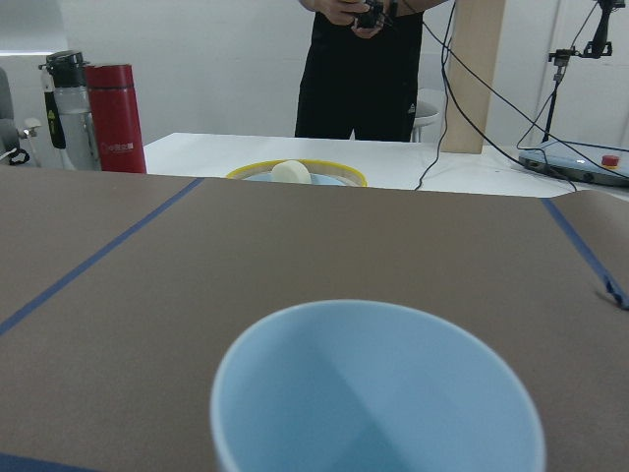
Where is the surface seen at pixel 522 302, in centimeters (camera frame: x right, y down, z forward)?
(14.5, 4.5, 31.7)

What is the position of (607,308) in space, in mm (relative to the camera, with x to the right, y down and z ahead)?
(200, 48, 310)

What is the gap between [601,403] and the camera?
233mm

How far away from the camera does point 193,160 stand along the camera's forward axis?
1017mm

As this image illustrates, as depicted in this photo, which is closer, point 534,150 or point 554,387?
point 554,387

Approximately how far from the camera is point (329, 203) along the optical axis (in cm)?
49.2

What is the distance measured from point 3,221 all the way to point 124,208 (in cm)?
11.4

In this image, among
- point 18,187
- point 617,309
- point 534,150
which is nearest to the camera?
point 617,309

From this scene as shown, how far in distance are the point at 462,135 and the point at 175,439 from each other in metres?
0.998

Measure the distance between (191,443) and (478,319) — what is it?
0.629ft

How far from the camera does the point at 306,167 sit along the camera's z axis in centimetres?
79.4

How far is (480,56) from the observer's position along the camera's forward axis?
0.991m

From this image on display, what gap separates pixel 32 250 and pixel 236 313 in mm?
214

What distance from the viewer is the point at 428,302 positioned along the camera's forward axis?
12.54 inches

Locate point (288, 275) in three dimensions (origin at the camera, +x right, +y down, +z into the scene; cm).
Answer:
(-2.0, 2.9, 35.3)

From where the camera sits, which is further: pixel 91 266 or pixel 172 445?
pixel 91 266

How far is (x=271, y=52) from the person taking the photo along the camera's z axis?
7.541 feet

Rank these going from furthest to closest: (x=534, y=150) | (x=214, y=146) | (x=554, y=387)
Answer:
(x=214, y=146)
(x=534, y=150)
(x=554, y=387)

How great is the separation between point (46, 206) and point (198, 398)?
0.359m

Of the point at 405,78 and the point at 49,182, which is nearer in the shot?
the point at 49,182

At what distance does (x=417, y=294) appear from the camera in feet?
1.076

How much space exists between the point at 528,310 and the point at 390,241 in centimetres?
13.3

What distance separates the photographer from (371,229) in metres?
0.431
